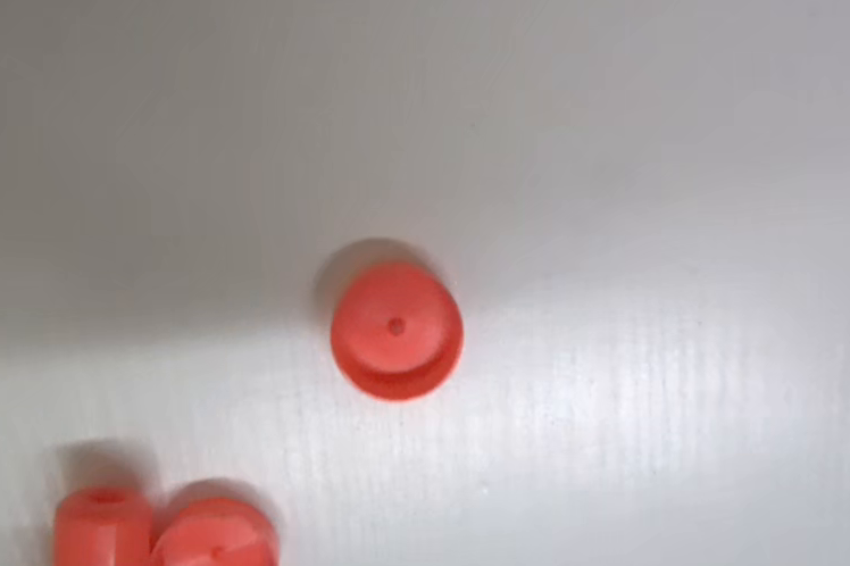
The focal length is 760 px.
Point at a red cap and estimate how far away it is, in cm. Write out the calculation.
Location: (400, 326)
Endpoints: (349, 285), (443, 379)
Size in pixels = √((443 − 349)² + (379 − 285)²) = 133 px
Physical size ≈ 2.6 cm
Distance from the camera = focal length × physical size / size in pixels = 760 × 2.6 / 133 = 14.9 cm
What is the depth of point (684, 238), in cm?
16.0
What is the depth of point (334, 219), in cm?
14.9
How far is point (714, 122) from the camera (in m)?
0.153
